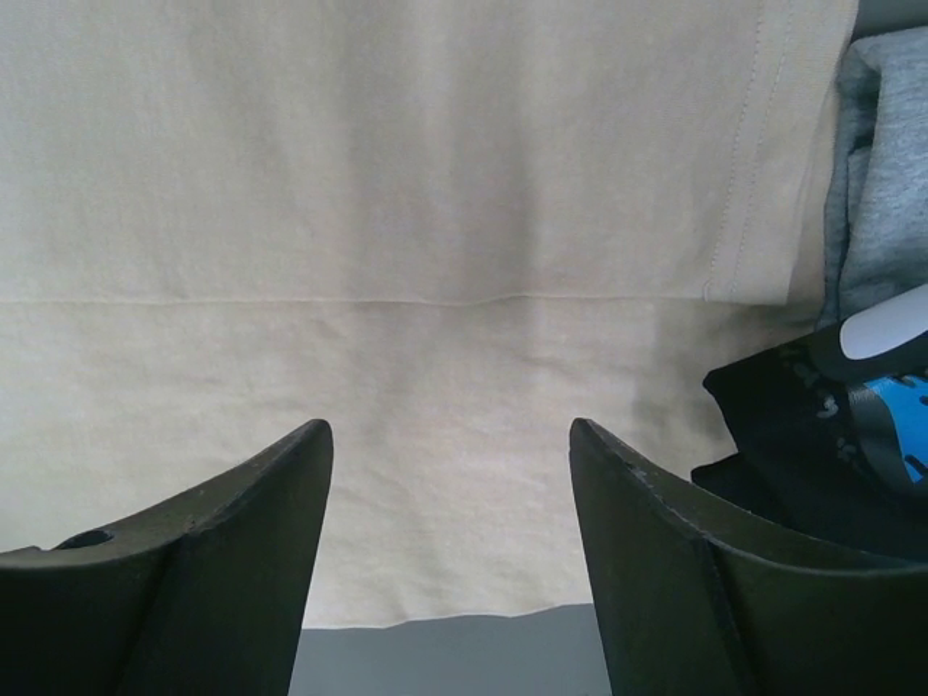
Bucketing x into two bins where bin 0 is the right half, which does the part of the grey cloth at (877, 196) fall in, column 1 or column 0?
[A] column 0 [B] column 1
A
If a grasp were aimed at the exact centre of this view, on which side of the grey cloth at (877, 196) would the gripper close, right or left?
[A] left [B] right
A
